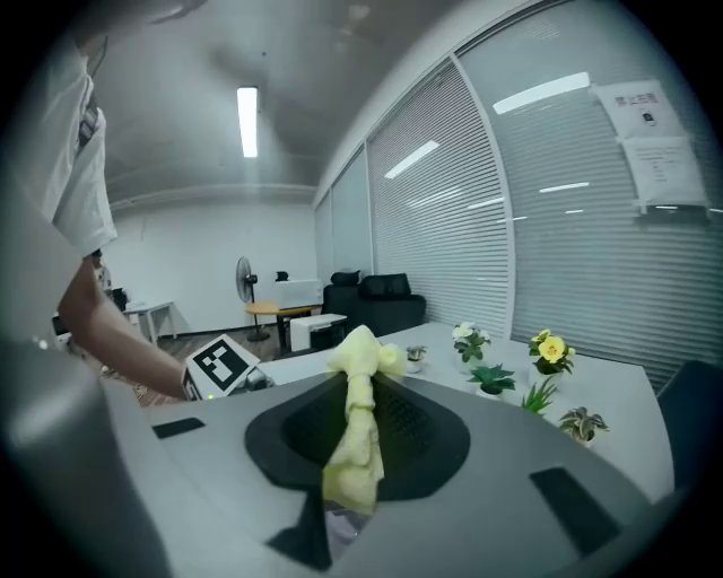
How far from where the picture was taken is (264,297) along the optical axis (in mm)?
3178

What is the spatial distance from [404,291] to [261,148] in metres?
3.10

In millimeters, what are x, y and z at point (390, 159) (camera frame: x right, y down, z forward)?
(260, -1068, 1219)

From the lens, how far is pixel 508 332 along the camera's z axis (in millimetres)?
601

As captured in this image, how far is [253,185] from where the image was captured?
267.9 cm

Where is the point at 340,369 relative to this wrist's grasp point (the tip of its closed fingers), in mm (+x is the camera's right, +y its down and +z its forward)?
(-5, 2, 1)

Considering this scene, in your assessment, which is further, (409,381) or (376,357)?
(376,357)

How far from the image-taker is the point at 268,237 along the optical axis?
3154 millimetres

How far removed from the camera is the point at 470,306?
0.79 metres

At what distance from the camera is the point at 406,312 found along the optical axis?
1.01 m

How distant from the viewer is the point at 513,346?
1.744 ft

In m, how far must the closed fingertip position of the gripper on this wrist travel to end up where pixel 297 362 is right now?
0.57

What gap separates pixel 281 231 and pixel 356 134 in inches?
93.36

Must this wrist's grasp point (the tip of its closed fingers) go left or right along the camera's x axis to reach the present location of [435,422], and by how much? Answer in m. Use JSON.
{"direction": "right", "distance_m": 0.035}

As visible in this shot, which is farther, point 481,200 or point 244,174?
point 244,174

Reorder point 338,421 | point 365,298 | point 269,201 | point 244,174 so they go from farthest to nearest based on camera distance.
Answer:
1. point 269,201
2. point 244,174
3. point 365,298
4. point 338,421

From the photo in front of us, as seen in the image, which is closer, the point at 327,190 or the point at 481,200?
the point at 481,200

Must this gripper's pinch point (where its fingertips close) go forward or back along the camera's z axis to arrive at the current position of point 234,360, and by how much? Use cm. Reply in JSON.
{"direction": "forward", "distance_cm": 7.0}

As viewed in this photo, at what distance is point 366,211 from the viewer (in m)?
1.64

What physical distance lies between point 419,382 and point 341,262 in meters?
2.26

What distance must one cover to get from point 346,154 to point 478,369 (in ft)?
8.23

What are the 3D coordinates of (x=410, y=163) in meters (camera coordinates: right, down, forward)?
(0.368, -0.890, 1.035)

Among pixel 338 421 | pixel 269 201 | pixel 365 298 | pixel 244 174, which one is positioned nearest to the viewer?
pixel 338 421

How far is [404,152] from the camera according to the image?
3.481 ft

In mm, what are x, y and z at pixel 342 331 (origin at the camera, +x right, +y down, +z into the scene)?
(-124, 336, 1267)

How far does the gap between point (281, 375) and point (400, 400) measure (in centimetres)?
55.9

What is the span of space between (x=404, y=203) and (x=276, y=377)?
1274 millimetres
